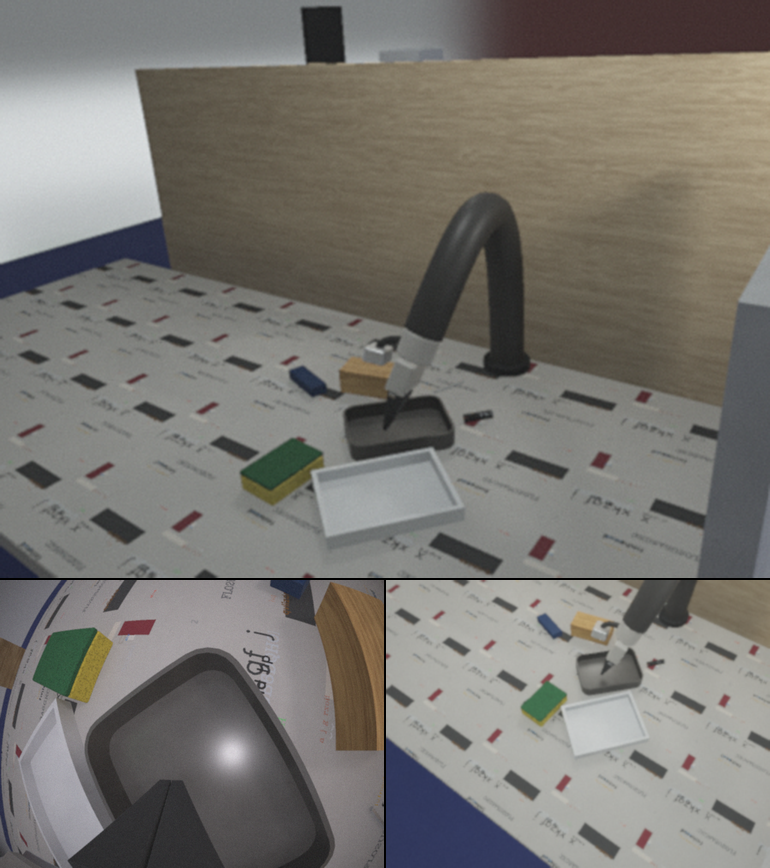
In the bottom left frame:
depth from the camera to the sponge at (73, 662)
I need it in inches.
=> 4.9
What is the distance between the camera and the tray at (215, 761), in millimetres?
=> 112
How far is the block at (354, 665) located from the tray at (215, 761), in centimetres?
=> 11.2
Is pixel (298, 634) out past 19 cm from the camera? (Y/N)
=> N
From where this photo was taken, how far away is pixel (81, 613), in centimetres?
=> 19.0
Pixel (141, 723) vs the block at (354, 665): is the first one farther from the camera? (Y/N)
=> Y
